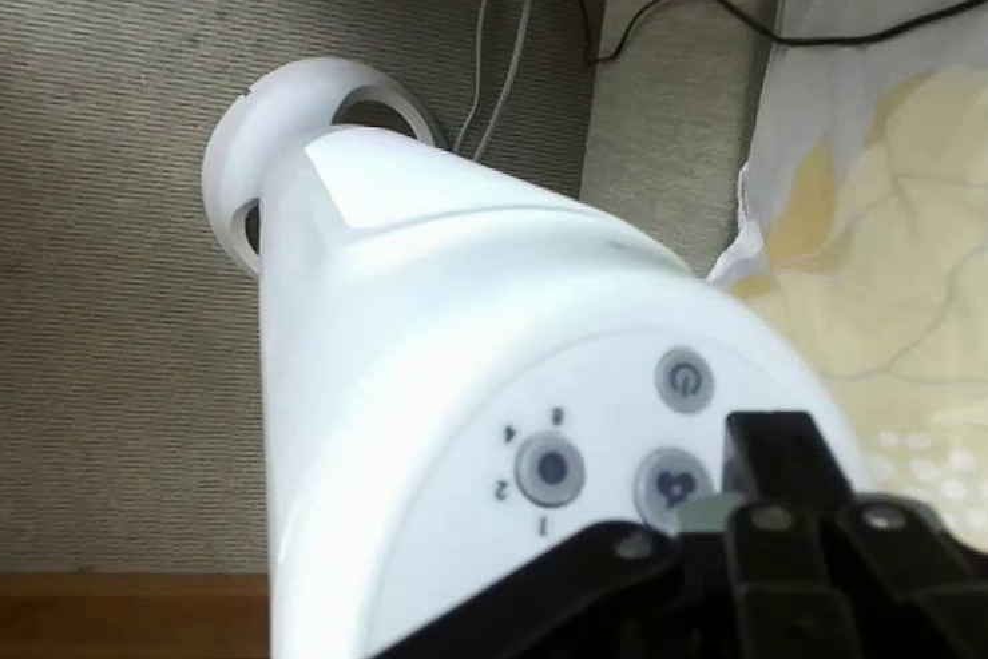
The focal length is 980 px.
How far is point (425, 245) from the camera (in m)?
0.224
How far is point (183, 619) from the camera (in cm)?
109.4
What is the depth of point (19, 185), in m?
0.952
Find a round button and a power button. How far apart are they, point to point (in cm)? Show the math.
Round button: pixel (551, 463), depth ~ 16.7 cm
Power button: pixel (681, 369), depth ~ 18.0 cm
Difference in the image plane ~ 2.8 cm
Depth difference = 18.0 - 16.7 = 1.3 cm
Straight-line distance = sqrt(difference in the image plane**2 + depth difference**2) = sqrt(2.8**2 + 1.3**2) = 3.1 cm
